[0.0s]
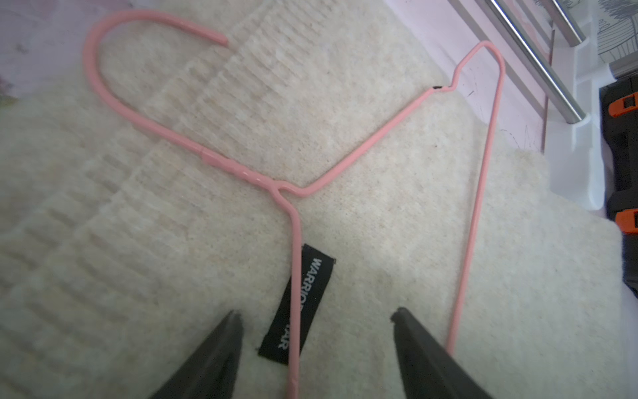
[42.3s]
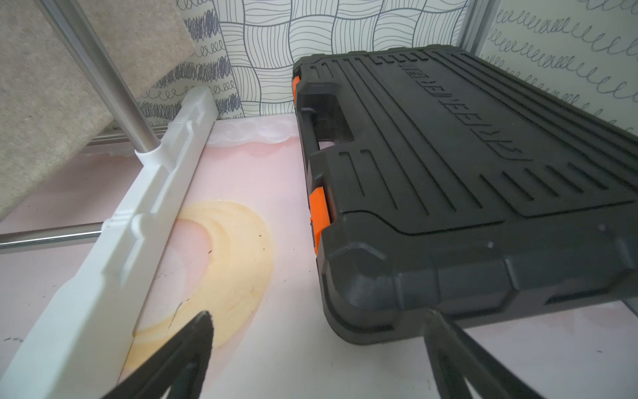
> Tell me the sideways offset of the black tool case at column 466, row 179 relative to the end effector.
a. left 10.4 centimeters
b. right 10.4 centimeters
b. right 10.4 centimeters
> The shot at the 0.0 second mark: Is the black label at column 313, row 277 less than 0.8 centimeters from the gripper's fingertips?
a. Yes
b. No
b. No
